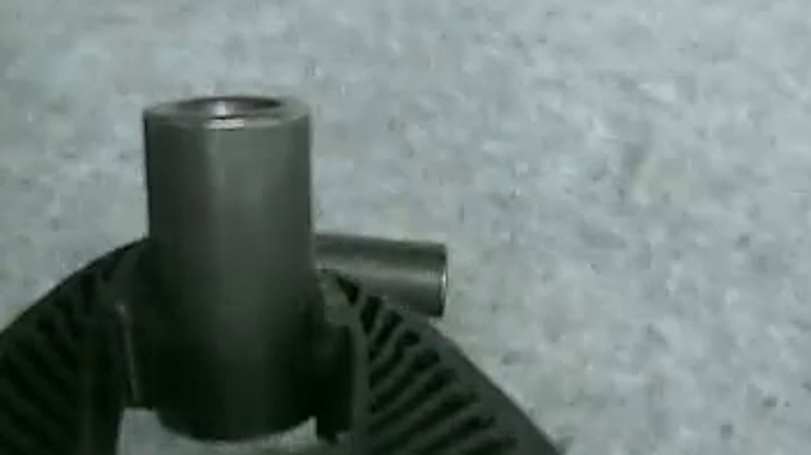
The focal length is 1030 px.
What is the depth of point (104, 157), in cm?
28.8
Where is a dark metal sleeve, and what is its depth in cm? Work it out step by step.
Position in the image: (228, 281)
Endpoints: (142, 274), (314, 263)
Size in pixels = sqrt((314 - 142)^2 + (274 - 263)^2) = 172 px
Actual size: about 1.9 cm
Depth = focal length * actual size / size in pixels = 1030 * 1.9 / 172 = 11.4 cm
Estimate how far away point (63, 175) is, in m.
0.282
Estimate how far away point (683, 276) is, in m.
0.252
